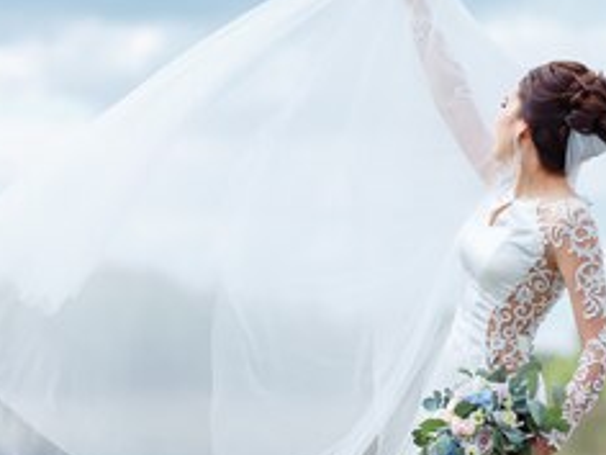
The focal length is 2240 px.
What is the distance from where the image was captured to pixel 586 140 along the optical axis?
25.3 ft

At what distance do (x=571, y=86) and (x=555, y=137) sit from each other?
19 cm

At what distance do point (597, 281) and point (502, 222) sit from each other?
42 cm

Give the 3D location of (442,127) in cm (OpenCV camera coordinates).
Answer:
(58, -41, 925)

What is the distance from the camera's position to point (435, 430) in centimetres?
761

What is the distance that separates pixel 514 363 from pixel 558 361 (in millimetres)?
36780

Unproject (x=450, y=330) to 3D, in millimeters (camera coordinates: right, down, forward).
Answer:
(555, 387, 8425)

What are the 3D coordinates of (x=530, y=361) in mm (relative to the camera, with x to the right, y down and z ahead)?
(795, 469, 7831)

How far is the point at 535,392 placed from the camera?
7689 mm

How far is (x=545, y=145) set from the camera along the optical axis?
772cm

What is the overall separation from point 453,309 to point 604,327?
1.11m

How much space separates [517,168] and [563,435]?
0.96 meters

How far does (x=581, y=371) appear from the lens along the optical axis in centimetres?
768

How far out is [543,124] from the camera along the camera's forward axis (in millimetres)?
7695

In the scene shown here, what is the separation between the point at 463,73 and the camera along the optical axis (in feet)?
29.8

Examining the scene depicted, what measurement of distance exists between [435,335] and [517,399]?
1143 millimetres

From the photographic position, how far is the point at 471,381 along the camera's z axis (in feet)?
25.4

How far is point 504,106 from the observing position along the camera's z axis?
7.97 metres
